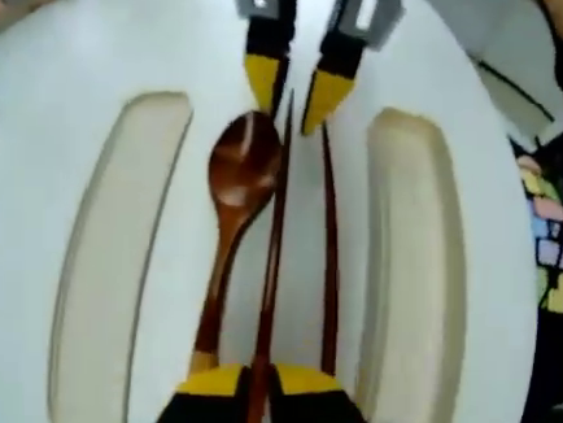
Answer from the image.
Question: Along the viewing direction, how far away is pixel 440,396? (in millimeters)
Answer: 109 mm

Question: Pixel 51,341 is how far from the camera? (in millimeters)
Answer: 101 mm

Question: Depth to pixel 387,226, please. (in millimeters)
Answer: 148 mm

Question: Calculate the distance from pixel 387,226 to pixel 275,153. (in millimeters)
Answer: 76 mm

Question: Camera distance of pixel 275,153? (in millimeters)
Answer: 150 mm

